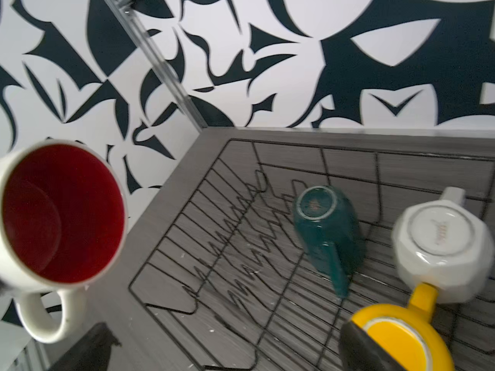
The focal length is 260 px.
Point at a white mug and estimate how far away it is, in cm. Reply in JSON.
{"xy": [441, 238], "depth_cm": 23.2}
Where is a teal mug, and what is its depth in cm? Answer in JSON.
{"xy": [325, 219], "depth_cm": 29.8}
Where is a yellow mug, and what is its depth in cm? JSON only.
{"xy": [400, 328], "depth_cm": 21.9}
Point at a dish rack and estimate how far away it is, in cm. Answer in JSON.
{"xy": [239, 299], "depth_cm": 44.4}
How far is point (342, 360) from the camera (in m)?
0.093
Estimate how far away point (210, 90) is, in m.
0.769
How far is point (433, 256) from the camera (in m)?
0.229
